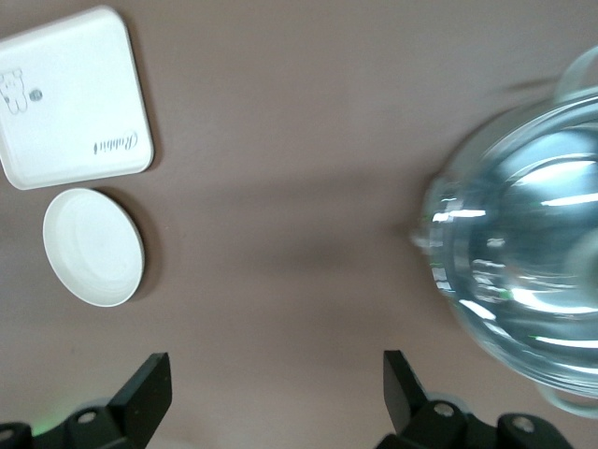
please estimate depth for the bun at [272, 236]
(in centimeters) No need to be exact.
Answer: no bun in view
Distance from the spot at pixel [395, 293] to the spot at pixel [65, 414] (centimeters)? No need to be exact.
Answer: ~73cm
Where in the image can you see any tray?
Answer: [75, 98]
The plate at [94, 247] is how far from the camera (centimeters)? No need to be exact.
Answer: ~61cm
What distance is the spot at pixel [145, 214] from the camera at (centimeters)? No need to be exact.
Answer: ~56cm
